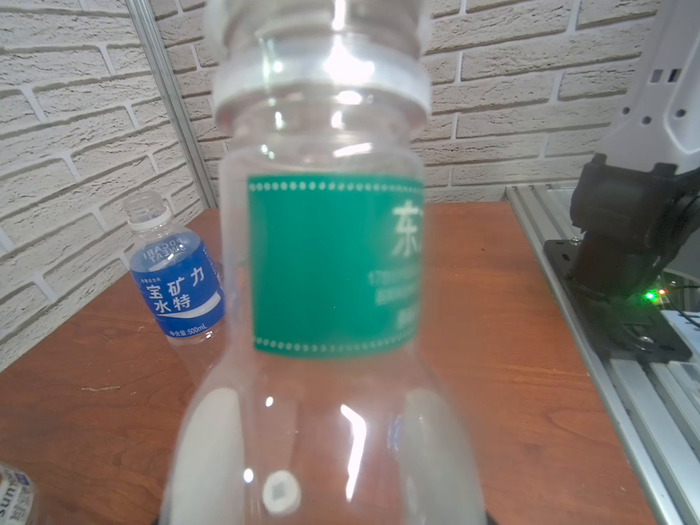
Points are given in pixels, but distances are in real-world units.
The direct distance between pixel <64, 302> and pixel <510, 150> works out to 33 in.
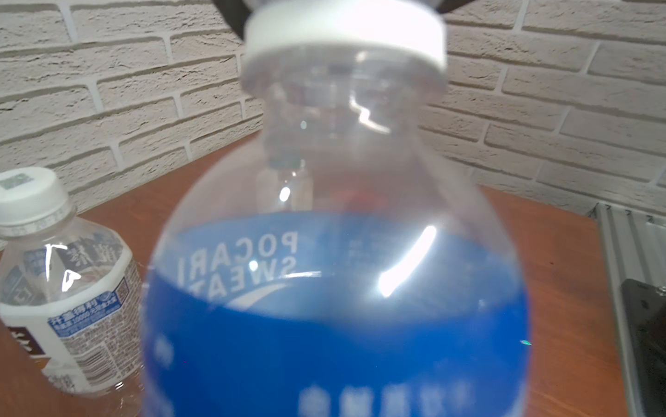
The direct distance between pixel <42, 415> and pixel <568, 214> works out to 30 in.
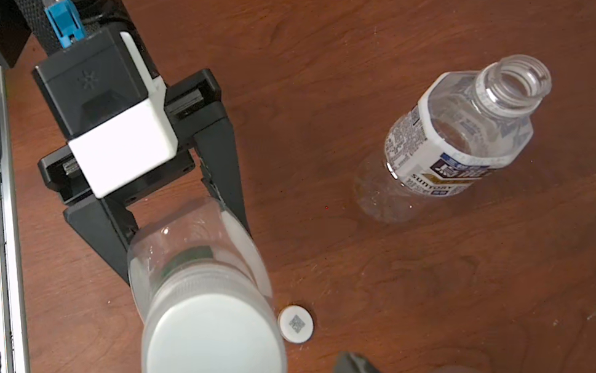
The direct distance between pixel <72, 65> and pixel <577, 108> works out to 21 in.
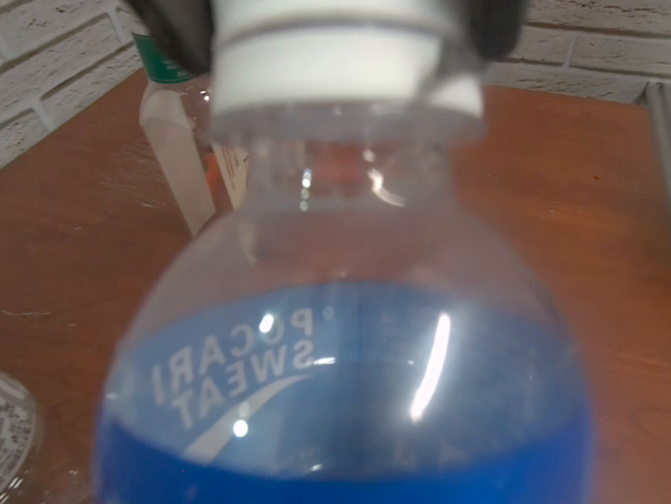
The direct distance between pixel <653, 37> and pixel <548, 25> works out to 5 in.
